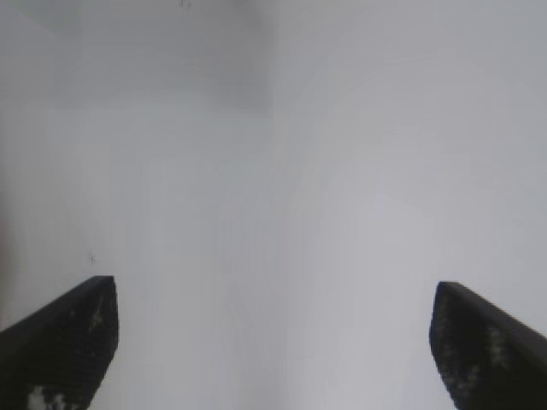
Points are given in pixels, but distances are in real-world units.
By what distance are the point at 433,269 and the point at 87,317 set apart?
0.208 m

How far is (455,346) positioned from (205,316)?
0.184m

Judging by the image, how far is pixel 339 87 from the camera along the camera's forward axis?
0.238m

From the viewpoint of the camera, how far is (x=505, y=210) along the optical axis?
0.826 feet

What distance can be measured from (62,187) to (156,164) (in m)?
0.056

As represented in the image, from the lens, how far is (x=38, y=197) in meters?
0.254

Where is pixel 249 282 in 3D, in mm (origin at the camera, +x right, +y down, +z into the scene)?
(-16, 52, 261)

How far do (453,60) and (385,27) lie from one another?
0.041 metres

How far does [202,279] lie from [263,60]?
13.1 centimetres

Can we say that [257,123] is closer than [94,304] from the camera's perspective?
No

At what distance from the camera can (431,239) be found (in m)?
0.255

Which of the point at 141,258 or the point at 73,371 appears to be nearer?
the point at 73,371

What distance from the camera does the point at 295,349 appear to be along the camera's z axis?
0.270m

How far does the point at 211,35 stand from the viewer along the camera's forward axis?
23.3cm

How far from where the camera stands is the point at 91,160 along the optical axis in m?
0.249

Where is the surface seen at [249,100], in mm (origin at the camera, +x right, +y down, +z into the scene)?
(-14, -52, 240)

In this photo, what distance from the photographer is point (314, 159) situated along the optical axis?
0.246 metres

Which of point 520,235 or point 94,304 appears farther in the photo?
point 520,235

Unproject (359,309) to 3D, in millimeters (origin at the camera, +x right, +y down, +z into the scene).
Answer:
(50, 69, 264)

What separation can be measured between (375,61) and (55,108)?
176 millimetres

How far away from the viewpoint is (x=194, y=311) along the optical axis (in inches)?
10.48
